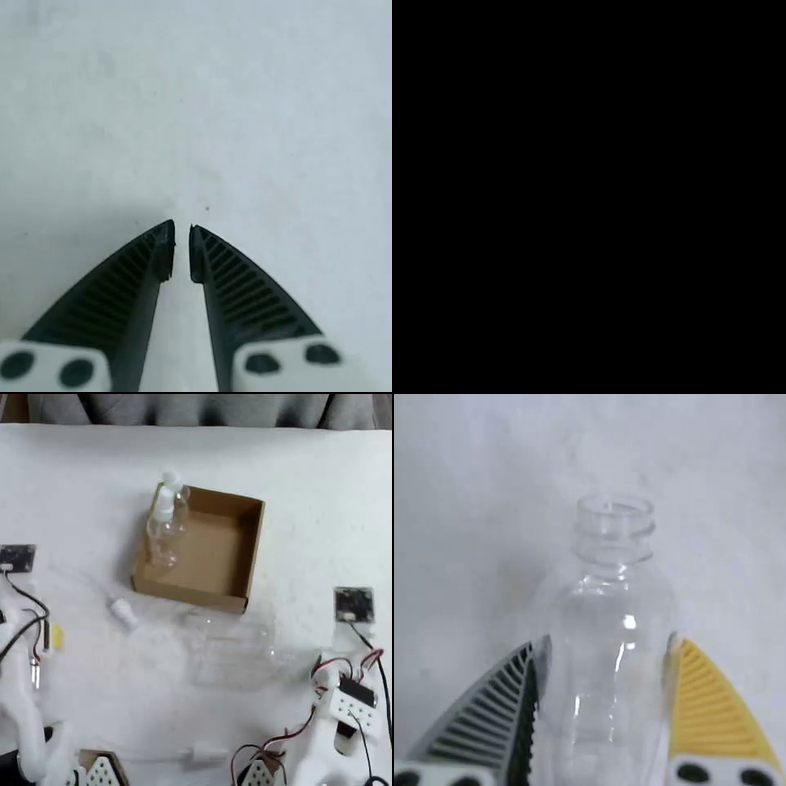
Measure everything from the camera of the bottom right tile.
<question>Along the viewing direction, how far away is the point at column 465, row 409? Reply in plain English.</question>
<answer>The point at column 465, row 409 sits about 0.133 m away.</answer>
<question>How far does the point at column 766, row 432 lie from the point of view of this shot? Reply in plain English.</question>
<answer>Estimated at 0.128 m.</answer>
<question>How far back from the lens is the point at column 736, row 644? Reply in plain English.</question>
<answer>0.143 m from the camera.</answer>
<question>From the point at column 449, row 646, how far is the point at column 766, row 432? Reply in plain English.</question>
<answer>That's roughly 0.144 m.</answer>
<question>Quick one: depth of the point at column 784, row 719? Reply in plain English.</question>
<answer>Roughly 0.148 m from the viewpoint.</answer>
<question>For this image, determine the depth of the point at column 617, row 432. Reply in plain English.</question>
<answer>I'd say 0.131 m.</answer>
